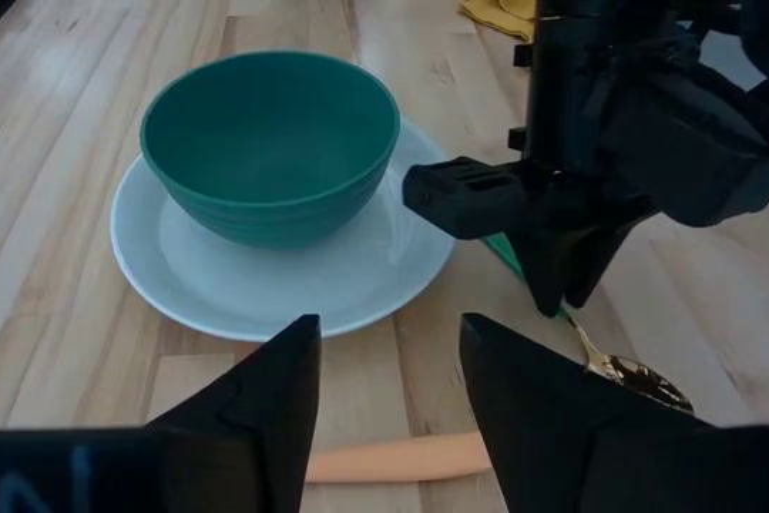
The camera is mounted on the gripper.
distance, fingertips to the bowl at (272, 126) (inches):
10.0
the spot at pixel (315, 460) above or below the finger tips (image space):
below
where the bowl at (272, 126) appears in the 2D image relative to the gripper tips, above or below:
above
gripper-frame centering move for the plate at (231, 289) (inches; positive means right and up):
[-3.4, -2.2]
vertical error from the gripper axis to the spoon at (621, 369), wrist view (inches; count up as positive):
-3.5
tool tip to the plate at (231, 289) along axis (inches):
6.3
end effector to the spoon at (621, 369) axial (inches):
5.0
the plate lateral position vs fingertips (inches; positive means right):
-3.4
